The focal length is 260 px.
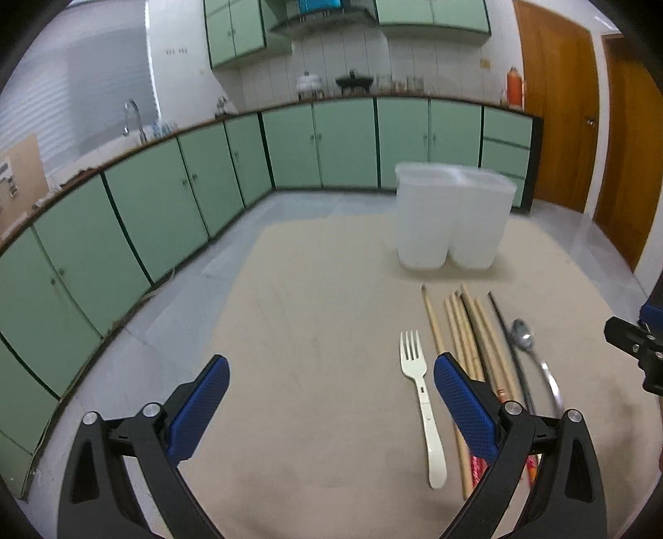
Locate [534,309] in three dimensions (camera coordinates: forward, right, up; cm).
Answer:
(24.0, 25.2, -3.4)

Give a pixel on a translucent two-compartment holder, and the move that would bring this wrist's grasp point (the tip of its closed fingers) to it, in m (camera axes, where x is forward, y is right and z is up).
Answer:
[452,216], offset (0.140, 0.143, 0.113)

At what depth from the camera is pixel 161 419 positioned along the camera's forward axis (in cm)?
6.0

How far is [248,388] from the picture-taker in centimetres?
21.6

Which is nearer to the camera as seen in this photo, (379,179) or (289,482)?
(289,482)

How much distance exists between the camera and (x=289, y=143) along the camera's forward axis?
71.12 inches

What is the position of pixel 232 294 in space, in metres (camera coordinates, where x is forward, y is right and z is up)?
(0.324, -0.133, -0.016)

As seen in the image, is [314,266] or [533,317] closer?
[533,317]

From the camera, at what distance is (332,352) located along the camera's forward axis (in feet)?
0.789

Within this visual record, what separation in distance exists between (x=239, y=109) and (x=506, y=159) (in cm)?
246.5

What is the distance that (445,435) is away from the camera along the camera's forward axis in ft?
0.530

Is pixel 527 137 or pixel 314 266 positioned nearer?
pixel 314 266

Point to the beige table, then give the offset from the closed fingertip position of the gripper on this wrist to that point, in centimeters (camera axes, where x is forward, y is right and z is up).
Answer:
(311, 332), offset (13.3, -2.1, -1.7)

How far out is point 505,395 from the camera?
0.172 meters

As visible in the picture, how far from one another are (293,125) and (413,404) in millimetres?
2032

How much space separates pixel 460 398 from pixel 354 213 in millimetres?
1634

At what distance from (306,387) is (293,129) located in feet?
6.539

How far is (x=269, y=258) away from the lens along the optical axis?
37.9 cm

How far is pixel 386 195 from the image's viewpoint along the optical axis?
183.1 cm
